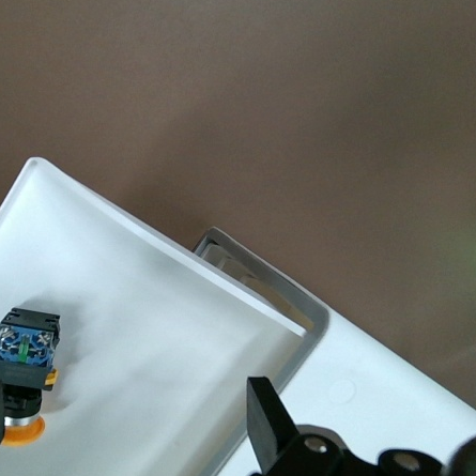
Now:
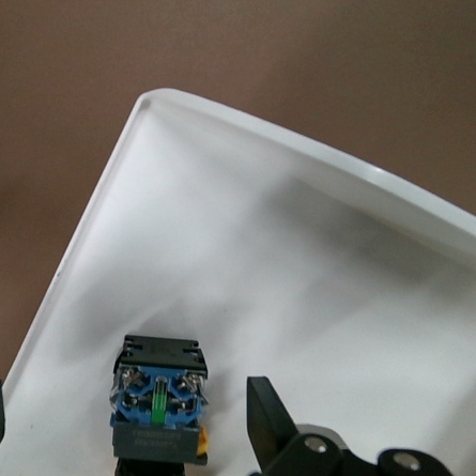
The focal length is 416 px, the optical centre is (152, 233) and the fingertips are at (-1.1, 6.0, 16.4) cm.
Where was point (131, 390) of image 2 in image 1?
[6, 340]
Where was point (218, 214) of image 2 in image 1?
[80, 238]
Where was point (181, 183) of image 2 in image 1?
[56, 216]
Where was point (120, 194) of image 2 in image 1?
[15, 217]
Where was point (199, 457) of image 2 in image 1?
[46, 386]
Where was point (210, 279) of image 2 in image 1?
[71, 279]
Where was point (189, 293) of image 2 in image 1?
[57, 286]
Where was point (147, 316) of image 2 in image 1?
[28, 297]
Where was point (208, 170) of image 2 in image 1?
[74, 210]
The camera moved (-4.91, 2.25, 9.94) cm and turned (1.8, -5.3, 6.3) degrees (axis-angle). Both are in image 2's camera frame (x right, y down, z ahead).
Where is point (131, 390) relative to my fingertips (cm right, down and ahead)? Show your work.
Match in image 1: (6, 340)
Lens distortion: small
With the camera's turn undone = (6, 340) rotated by (-1.8, 5.3, -6.3) degrees = (60, 364)
Disparity in x = 60 - 131 = -71 px
Pixels from centre = 60 - 152 = -92 px
Depth = (focal length × move right - pixels from centre × move ahead) / disparity = (416 × (-4.91) - (-92) × 9.94) / (-71) = (-2042.56 - (-914.48)) / (-71) = -1128.08 / (-71) = 15.9 cm
Right of the camera = (x - centre x) × depth / focal length = (131 - 152) × 15.9 / 416 = -0.8 cm
Down from the camera = (y - centre y) × depth / focal length = (390 - 233) × 15.9 / 416 = 6.0 cm
Offset = (right, down, depth) - fingertips = (-0.8, 6.0, 15.9) - (-1.1, 6.0, 16.4) = (0.3, 0.0, -0.5) cm
Is that point where the fingertips would close? yes
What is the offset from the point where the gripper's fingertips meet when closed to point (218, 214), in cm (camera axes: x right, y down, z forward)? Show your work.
Match in image 1: (80, 238)
Lens distortion: small
With the camera's turn undone = (80, 238) rotated by (-1.8, 5.3, -6.3) degrees = (121, 257)
Disparity in x = 121 - 218 = -97 px
Pixels from centre = 121 - 152 = -31 px
Depth = (focal length × move right - pixels from centre × move ahead) / disparity = (416 × (-4.91) - (-31) × 9.94) / (-97) = (-2042.56 - (-308.14)) / (-97) = -1734.42 / (-97) = 17.9 cm
Right of the camera = (x - centre x) × depth / focal length = (218 - 152) × 17.9 / 416 = 2.8 cm
Down from the camera = (y - centre y) × depth / focal length = (214 - 233) × 17.9 / 416 = -0.8 cm
Offset = (right, down, depth) - fingertips = (2.8, -0.8, 17.9) - (-1.1, 6.0, 16.4) = (3.9, -6.8, 1.5) cm
Is that point where the fingertips would close? no
